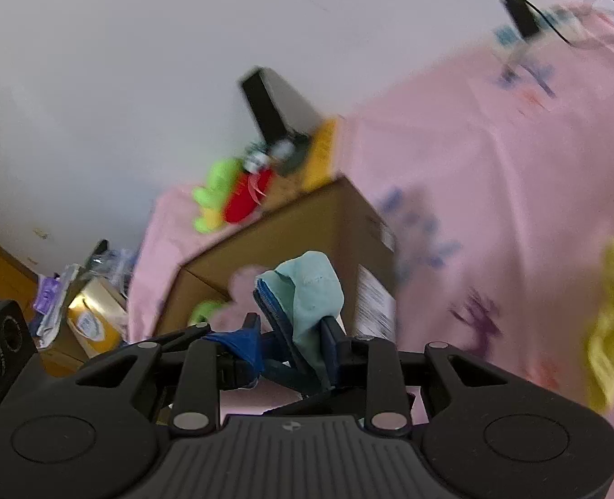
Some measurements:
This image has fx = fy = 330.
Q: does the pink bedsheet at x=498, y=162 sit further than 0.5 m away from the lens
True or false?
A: False
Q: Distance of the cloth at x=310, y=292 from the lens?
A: Looking through the camera, the cloth at x=310, y=292 is about 0.135 m away.
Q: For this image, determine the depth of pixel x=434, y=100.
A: Pixel x=434, y=100 appears at a camera distance of 0.487 m.
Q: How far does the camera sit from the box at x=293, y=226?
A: The distance from the camera to the box at x=293, y=226 is 0.406 m.
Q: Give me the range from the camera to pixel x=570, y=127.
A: Pixel x=570, y=127 has a depth from the camera of 0.276 m.
